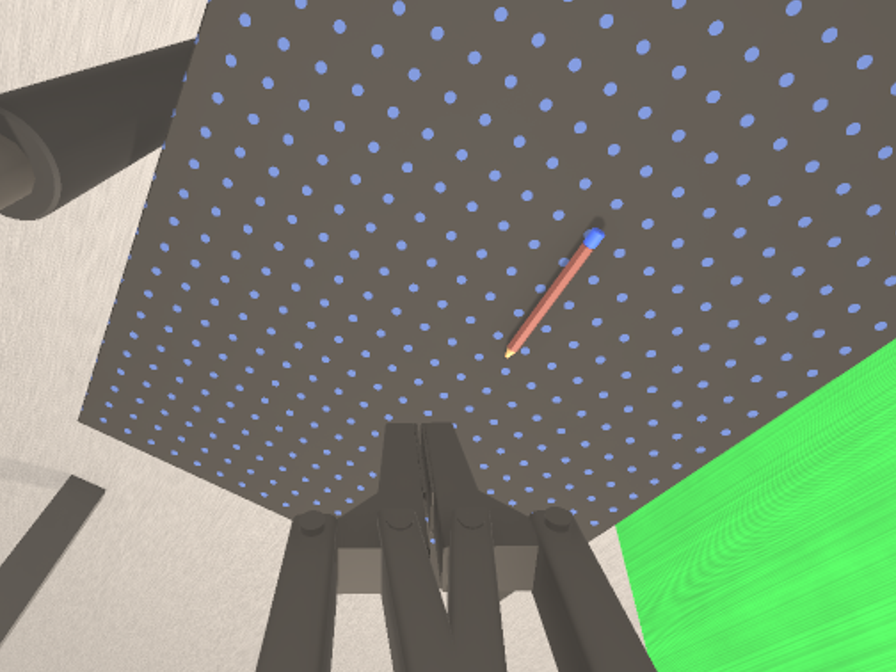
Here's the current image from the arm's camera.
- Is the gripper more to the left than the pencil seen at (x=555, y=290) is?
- yes
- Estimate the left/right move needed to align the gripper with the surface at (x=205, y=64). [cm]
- left by 12.1 cm
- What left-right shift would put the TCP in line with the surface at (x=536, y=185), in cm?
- right by 10.2 cm
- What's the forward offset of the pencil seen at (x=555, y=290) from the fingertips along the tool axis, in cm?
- ~26.9 cm
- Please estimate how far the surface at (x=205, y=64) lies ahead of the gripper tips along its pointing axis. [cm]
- ~28.7 cm
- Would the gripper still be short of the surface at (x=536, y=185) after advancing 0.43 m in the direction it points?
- no
